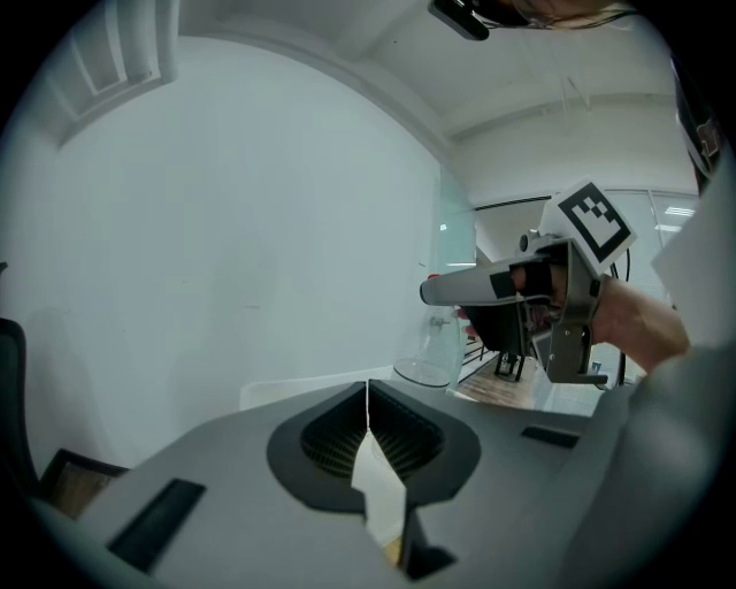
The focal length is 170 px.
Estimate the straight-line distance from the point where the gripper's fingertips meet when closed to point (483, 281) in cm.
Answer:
10.7

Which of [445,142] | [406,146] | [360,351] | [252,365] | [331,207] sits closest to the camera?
[252,365]

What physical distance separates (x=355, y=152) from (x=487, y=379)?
3476 mm

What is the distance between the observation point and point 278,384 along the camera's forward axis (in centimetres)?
25.6

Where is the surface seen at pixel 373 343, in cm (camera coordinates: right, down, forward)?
(2.4, 27.9, 98.2)

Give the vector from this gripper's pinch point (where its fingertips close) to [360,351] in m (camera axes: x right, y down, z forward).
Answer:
(-0.054, 0.258, 0.821)

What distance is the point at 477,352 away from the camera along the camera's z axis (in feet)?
10.679

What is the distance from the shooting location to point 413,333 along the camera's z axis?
121.2 cm

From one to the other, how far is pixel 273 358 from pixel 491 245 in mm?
3359

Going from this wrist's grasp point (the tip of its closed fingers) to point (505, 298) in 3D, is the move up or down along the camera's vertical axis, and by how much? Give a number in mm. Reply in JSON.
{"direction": "up", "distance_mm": 51}

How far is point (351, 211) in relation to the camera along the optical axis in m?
0.828

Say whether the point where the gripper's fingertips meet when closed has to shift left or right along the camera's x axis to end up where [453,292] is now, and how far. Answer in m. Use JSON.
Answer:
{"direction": "right", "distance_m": 0.065}

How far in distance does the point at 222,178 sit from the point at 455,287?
830 millimetres

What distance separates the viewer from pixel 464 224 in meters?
1.487

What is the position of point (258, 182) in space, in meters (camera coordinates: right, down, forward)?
(-0.442, -0.452, 0.553)

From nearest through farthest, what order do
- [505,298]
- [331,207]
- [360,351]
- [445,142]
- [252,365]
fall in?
1. [505,298]
2. [252,365]
3. [331,207]
4. [360,351]
5. [445,142]

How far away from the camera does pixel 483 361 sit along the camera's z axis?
3084 millimetres

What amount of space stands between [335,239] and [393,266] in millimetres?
408

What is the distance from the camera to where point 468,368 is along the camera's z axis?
276.7cm

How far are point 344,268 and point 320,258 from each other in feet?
0.433

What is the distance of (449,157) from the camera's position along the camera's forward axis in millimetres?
1797

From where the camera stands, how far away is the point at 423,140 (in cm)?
144.4

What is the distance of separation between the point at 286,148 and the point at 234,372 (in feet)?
3.187

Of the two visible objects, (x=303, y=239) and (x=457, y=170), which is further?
(x=457, y=170)

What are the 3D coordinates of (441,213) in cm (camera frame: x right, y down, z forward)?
(56.4, -64.2, 123.2)

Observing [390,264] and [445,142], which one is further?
[445,142]

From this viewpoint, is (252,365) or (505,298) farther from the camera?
(252,365)
